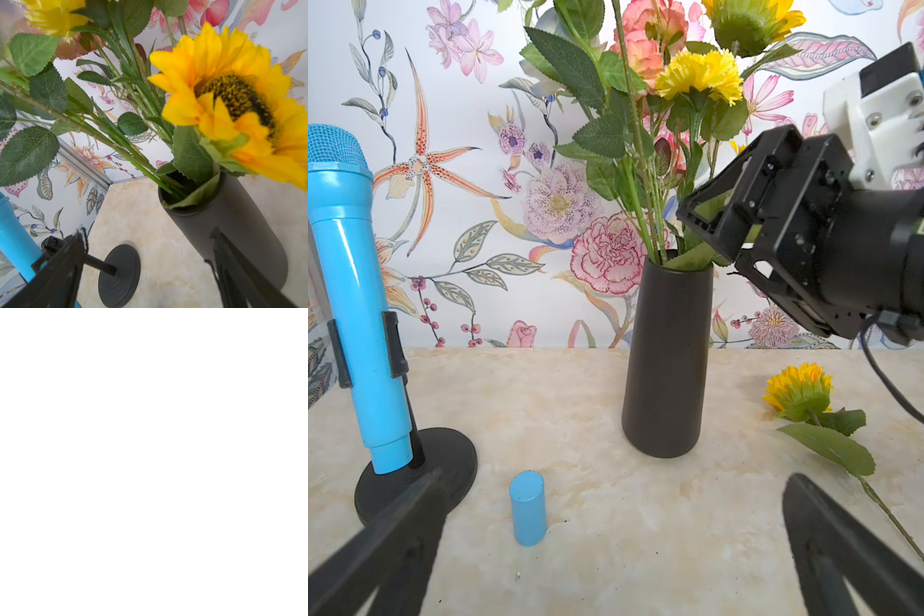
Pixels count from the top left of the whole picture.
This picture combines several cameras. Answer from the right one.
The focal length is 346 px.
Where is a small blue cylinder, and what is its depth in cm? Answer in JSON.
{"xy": [527, 507], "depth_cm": 29.2}
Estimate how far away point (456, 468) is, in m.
0.36
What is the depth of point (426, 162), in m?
0.49
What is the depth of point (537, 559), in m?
0.30
